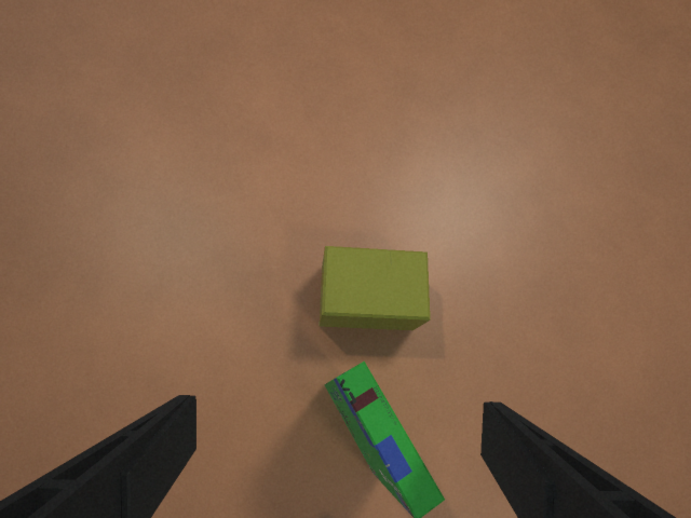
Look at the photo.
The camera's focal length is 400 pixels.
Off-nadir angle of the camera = 20°
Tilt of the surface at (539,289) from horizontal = 0°
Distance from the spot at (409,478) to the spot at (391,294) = 100 millimeters
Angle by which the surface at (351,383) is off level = 0°
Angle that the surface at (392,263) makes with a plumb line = 90°
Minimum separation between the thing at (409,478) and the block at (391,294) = 28 millimeters
